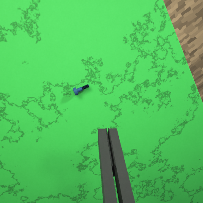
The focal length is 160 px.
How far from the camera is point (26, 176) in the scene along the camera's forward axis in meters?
0.262

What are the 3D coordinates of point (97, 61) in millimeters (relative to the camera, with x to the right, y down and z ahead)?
(-8, -57, 227)

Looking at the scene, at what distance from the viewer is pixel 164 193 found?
1.249ft

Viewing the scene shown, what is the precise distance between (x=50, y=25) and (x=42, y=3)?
0.026 m

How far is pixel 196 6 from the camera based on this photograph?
1105mm

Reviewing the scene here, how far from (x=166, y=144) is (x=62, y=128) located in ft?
0.692

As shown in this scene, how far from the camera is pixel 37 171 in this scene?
0.868ft

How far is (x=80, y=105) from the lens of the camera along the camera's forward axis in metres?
0.243

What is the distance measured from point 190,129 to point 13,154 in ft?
1.089

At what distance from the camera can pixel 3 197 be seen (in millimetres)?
264

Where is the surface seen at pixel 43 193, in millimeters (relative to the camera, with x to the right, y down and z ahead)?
(-111, 172, 285)

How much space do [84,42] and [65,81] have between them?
60 millimetres

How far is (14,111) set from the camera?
0.715ft

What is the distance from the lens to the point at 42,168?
0.265m

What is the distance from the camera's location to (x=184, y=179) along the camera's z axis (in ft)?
1.251

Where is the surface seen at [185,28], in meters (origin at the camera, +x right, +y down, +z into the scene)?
(0.578, -0.511, 1.140)
